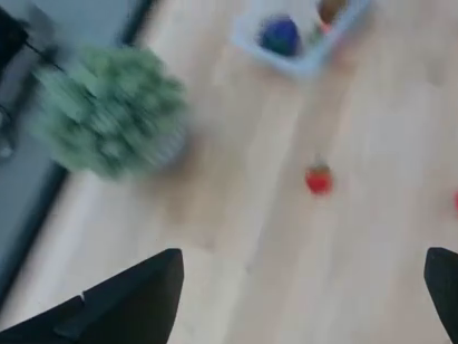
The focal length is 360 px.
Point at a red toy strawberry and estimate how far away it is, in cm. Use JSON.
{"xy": [320, 180], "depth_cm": 36.1}
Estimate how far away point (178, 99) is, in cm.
37.6
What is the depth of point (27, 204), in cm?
178.8
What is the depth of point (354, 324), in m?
0.317
